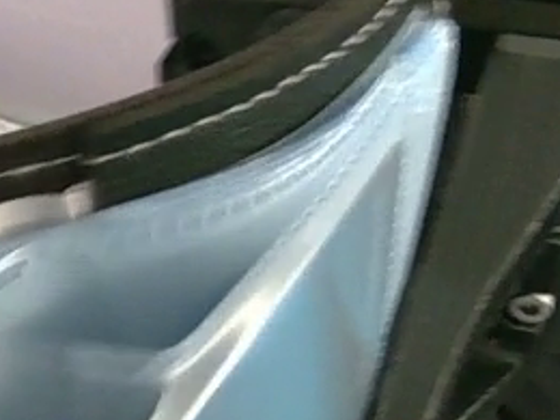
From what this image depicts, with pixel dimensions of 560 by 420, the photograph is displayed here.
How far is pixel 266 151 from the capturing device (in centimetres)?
8.3

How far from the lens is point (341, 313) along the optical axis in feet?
0.313

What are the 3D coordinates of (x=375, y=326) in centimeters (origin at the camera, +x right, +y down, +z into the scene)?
(1.1, 1.4, 11.2)

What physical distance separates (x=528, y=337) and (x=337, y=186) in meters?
0.083

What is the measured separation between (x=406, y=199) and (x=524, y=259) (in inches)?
1.27

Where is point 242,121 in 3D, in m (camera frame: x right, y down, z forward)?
(-0.003, -0.007, 0.081)

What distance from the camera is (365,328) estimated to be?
0.107 m

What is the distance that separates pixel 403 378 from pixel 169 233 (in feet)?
0.177

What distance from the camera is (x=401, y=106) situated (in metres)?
0.099

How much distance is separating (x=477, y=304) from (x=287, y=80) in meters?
0.054

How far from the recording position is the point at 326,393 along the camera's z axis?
0.318 feet

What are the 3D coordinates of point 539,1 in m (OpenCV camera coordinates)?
(0.040, -0.033, 0.159)

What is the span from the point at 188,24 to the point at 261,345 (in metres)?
0.092

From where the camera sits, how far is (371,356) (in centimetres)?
11.4

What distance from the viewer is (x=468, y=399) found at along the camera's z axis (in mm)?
152

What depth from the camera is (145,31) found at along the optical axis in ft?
2.535

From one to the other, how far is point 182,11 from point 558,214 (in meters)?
0.067

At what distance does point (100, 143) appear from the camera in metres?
0.074
